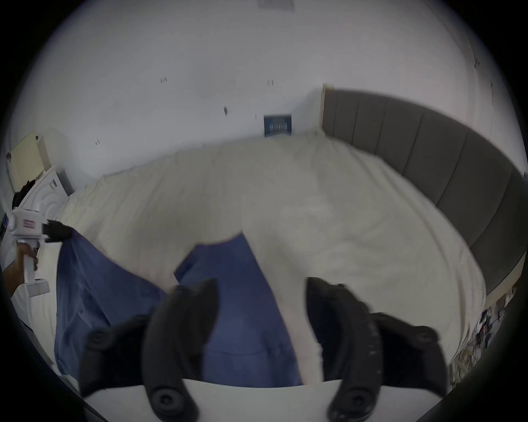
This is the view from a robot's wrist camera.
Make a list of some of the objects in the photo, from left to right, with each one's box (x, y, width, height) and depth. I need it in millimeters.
1. beige bed sheet: [30, 133, 455, 250]; 340 mm
2. dark blue box: [264, 115, 28, 21]; 877 mm

